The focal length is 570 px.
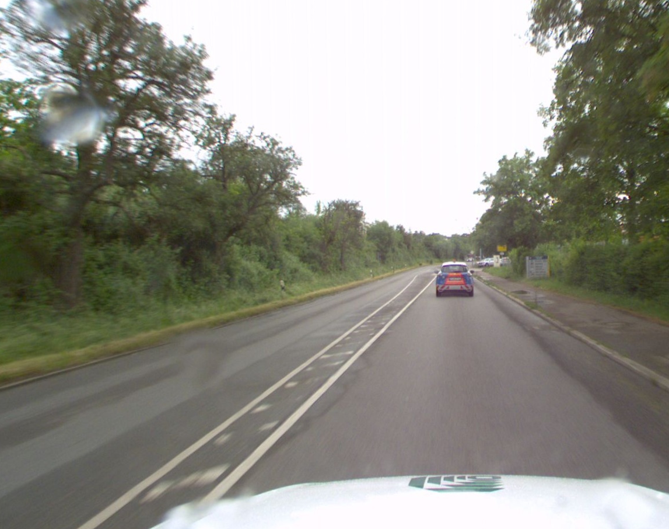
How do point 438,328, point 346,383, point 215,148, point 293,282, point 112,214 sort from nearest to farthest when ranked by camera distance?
1. point 346,383
2. point 438,328
3. point 112,214
4. point 215,148
5. point 293,282

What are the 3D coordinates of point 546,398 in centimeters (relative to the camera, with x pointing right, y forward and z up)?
(238, 598, -148)

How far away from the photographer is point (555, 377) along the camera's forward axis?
273 inches

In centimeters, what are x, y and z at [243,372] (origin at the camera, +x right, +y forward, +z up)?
(-121, 863, -154)

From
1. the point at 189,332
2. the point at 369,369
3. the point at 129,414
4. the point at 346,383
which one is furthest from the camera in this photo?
the point at 189,332

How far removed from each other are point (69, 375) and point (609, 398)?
8.27m

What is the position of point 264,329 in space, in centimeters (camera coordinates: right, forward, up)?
(-162, 1511, -163)

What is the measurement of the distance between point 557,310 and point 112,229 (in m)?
16.4

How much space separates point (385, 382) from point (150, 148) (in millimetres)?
13503

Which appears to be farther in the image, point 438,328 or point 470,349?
point 438,328

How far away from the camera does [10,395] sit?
8699mm

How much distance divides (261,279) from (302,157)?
24.8ft

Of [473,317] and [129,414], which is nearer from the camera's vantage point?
[129,414]

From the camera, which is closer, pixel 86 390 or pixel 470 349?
pixel 86 390

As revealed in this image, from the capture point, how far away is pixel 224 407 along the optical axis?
6.52 m

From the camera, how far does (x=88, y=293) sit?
18.8 m

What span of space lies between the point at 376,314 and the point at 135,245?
41.2ft

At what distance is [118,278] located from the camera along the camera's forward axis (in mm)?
20408

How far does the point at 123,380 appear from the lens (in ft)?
29.4

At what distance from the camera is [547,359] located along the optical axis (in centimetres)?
835

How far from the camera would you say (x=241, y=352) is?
35.5ft

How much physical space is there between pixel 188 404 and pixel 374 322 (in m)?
8.23

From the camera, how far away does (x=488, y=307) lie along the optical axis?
719 inches
